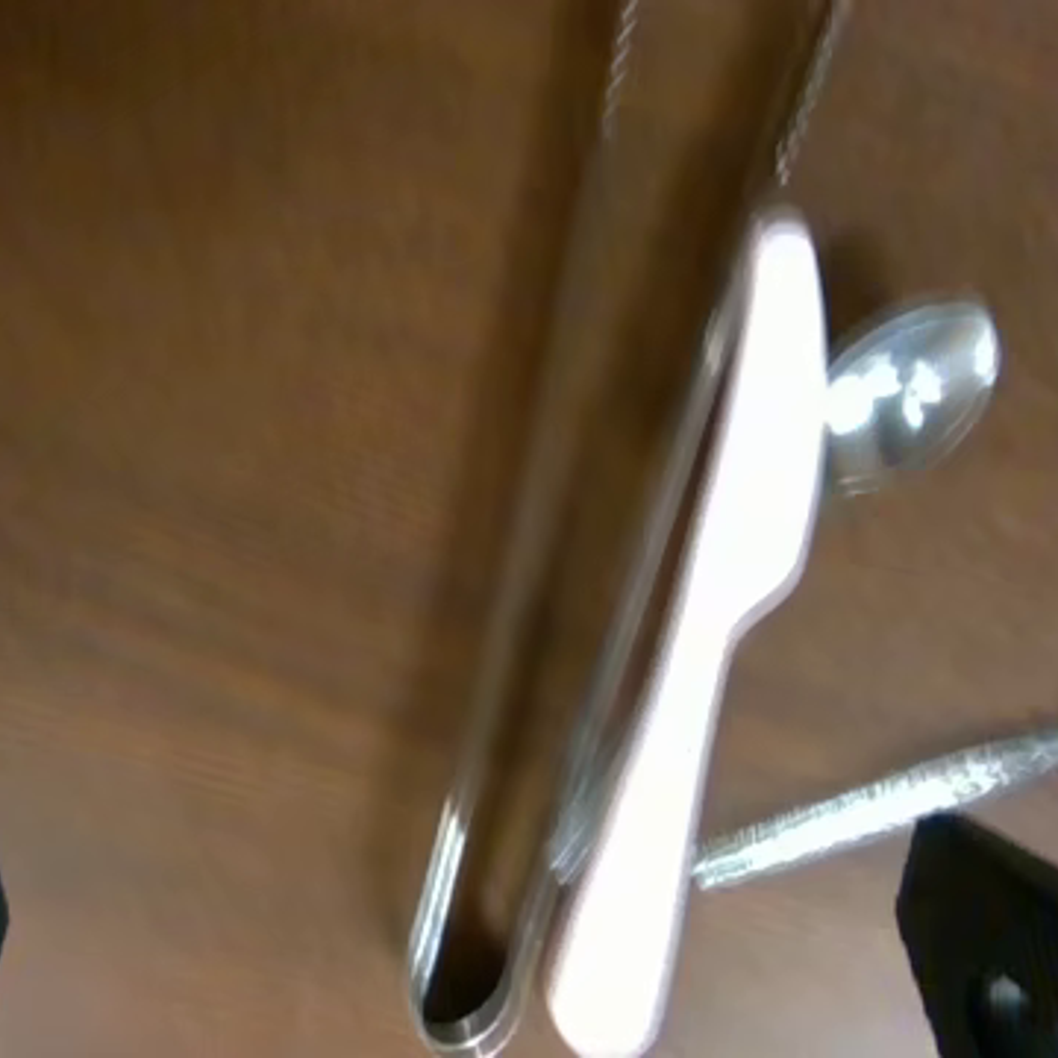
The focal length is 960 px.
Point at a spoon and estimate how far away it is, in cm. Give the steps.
Pixel: (915, 368)
Opposite edges: (876, 321), (937, 461)
Apparent span = √((937 − 876)² + (461 − 321)²) = 153 px
True span ≈ 3.2 cm
Depth = focal length × true span / apparent span = 960 × 3.2 / 153 = 20.1 cm
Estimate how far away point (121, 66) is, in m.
0.193
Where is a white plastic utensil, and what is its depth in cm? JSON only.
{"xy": [753, 518], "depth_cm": 19.7}
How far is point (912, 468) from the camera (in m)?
0.200
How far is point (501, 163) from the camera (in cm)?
19.7
